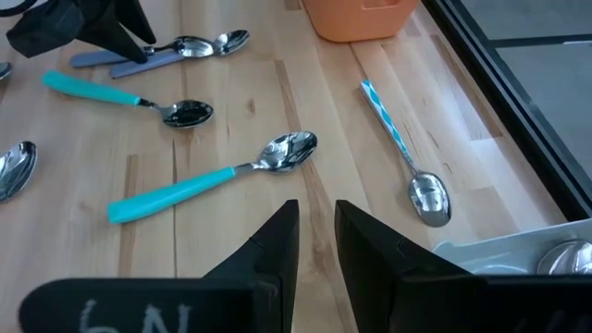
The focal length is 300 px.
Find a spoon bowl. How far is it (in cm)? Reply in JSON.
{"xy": [19, 158], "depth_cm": 26.6}
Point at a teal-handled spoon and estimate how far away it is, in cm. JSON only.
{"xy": [188, 112], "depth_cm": 30.6}
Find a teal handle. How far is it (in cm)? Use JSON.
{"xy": [128, 209], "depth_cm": 25.0}
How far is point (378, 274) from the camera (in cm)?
6.9
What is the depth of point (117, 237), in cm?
25.2
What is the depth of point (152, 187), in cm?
27.7
